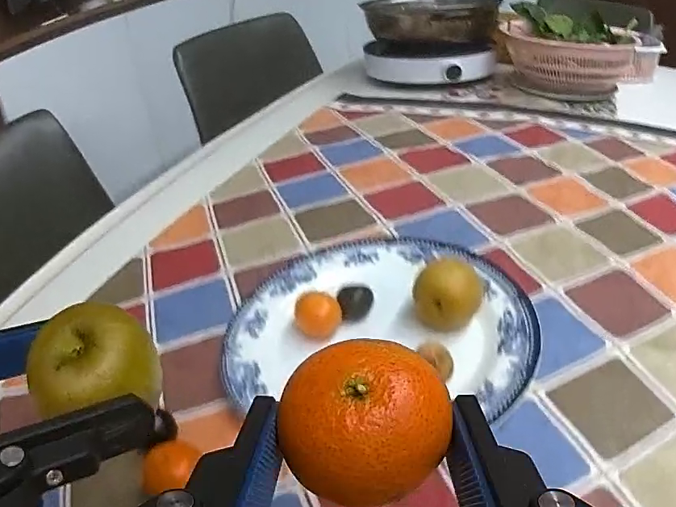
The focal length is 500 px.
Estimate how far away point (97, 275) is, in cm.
45.3
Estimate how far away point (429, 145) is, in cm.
61.2
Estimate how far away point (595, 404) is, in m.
0.280
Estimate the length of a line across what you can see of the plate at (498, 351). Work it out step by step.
Real span: about 21.9 cm
Edges: (231, 322), (539, 332)
Span in the image = sqrt((539 - 231)^2 + (332 - 322)^2) = 308 px
